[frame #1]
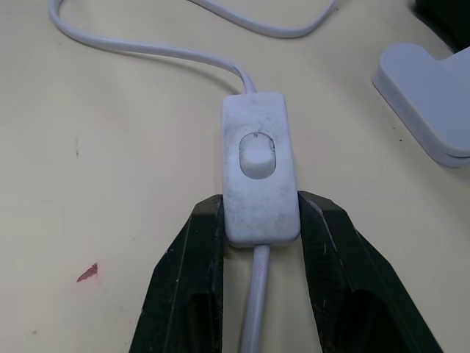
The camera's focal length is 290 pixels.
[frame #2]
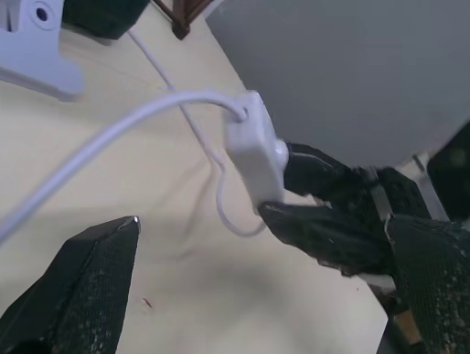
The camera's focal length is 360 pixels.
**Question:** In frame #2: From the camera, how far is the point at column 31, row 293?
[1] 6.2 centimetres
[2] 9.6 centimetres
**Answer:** [1]

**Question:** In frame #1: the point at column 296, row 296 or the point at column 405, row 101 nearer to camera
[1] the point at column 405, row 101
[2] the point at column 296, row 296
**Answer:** [2]

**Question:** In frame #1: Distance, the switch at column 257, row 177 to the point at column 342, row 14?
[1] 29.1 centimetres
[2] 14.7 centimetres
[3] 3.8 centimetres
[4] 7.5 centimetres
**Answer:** [2]

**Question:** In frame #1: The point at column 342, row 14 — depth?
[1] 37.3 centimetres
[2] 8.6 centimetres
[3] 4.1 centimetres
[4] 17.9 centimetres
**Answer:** [4]

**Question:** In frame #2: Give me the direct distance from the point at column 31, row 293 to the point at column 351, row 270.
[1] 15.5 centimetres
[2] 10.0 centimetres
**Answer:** [1]

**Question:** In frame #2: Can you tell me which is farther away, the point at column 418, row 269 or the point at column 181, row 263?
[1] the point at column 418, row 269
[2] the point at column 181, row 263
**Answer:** [2]

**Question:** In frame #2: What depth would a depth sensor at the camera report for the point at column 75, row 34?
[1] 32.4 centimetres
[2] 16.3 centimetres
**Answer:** [1]

